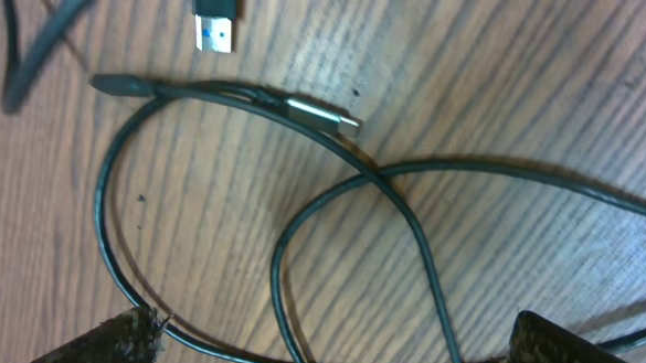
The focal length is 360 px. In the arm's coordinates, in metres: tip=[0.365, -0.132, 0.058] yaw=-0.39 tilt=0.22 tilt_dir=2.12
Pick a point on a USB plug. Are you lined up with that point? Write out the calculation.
USB plug: at (218, 40)
Spot straight below the gripper: (366, 234)
Error right in the image ≈ -0.060 m
Error up in the image ≈ 0.079 m
Image right, in the arm's axes = (cos(yaw), sin(yaw)) = (cos(-0.39), sin(-0.39)) = (0.925, -0.380)
Image up, in the arm's axes = (-sin(yaw), cos(yaw)) = (0.380, 0.925)
Move = error right × image right + error up × image up = -0.060 × (0.925, -0.380) + 0.079 × (0.380, 0.925) = (-0.025, 0.096) m
Goal = tip + move = (0.365, -0.132) + (-0.025, 0.096) = (0.340, -0.036) m
Distance to move = √((-0.025)² + 0.096²) = 0.099 m
Lined up (within 0.02 m)? 0.099 ≥ 0.02, so no
